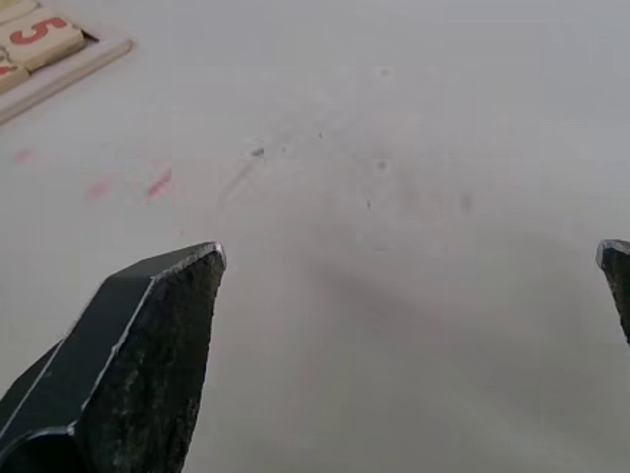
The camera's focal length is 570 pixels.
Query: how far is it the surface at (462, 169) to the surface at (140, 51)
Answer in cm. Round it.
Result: Best guess: 14 centimeters.
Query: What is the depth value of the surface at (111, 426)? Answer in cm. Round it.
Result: Approximately 6 centimeters.
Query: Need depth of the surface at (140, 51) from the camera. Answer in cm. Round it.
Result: The depth is 23 centimeters.
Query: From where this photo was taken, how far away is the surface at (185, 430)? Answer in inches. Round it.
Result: Around 3 inches.
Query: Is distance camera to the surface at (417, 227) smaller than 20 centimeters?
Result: Yep
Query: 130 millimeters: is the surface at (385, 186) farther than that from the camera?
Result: Yep
